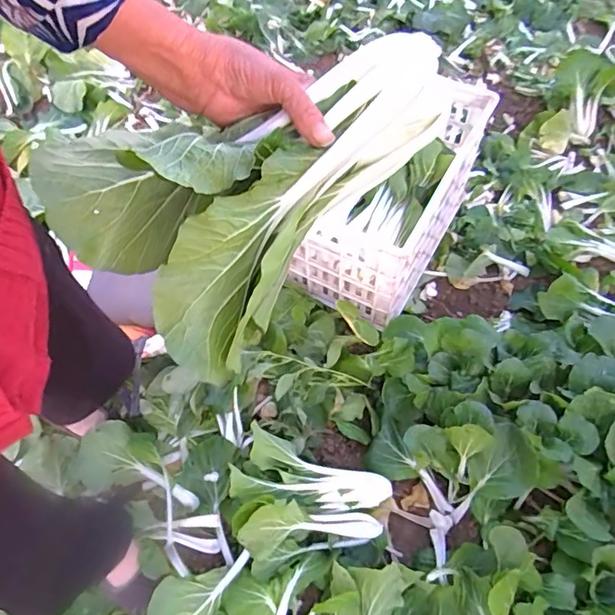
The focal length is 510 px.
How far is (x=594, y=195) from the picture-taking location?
1.41 m

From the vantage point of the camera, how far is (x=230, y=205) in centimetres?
35.4

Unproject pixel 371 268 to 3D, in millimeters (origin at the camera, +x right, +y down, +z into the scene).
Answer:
(127, -77, 1012)

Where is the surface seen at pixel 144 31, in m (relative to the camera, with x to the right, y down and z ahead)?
(-0.116, -0.196, 0.364)

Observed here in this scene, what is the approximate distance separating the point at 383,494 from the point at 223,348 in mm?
663

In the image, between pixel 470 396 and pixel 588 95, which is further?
pixel 588 95

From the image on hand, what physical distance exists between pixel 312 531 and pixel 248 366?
12.47 inches

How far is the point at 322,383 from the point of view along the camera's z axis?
3.482 feet

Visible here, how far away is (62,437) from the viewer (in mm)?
1052

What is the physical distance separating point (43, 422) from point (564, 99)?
1.56m

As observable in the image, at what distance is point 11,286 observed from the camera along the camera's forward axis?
325 mm

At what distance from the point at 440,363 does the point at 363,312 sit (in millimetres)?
237

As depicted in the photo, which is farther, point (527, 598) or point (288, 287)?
point (288, 287)

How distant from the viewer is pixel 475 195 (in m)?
1.39

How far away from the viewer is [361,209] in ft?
3.56

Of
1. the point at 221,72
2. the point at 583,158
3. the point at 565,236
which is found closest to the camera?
the point at 221,72

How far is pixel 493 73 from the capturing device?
64.02 inches

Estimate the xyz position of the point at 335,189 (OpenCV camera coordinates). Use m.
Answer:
(0.022, -0.096, 0.415)

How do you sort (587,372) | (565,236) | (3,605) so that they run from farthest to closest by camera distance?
(565,236)
(587,372)
(3,605)

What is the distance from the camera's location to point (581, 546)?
0.83 m

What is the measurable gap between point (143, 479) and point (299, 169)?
0.81 meters

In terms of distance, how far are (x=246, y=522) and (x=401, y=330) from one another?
0.53 m

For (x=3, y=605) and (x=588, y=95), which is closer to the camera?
(x=3, y=605)
